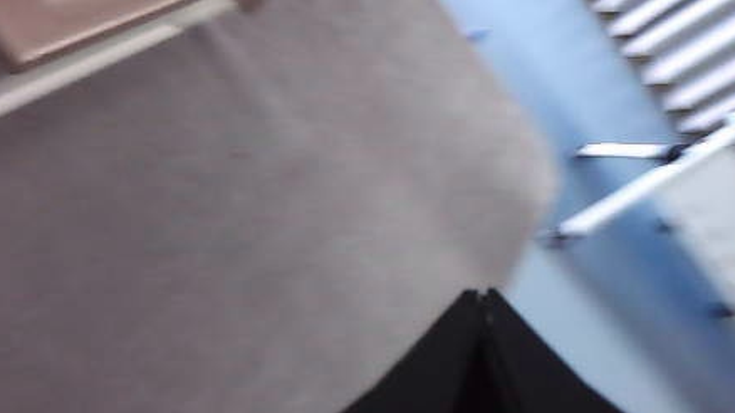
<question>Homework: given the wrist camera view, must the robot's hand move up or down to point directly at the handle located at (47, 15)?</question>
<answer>up</answer>
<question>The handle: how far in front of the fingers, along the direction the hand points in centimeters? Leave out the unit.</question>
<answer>14.7</answer>
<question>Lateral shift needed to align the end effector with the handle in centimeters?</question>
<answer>14.2 to the left</answer>
